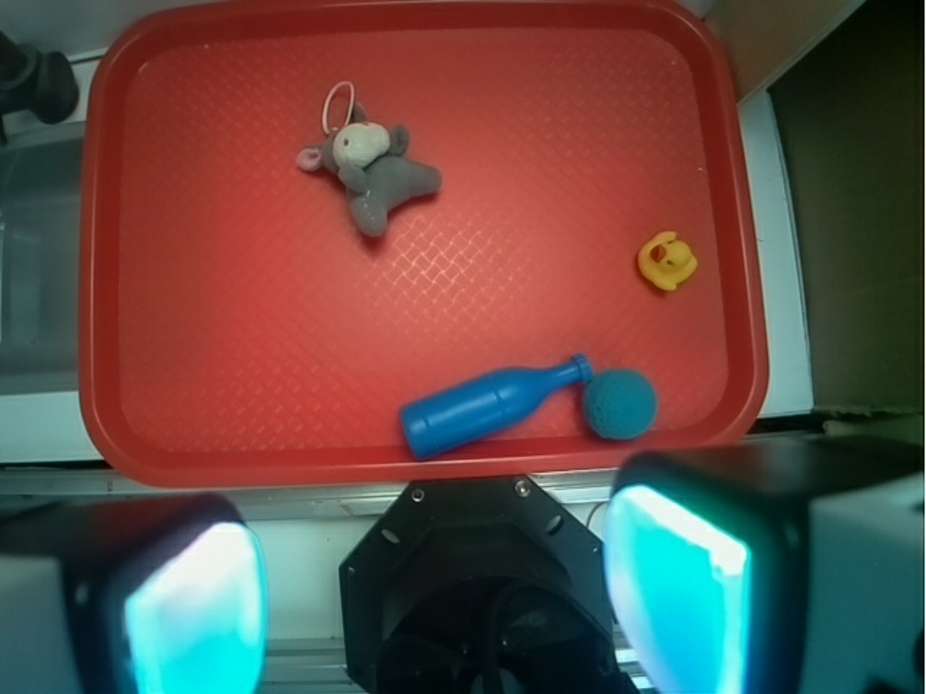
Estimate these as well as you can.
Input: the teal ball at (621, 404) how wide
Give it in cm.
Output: About 4.1 cm across.
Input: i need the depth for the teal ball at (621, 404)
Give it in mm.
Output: Roughly 261 mm.
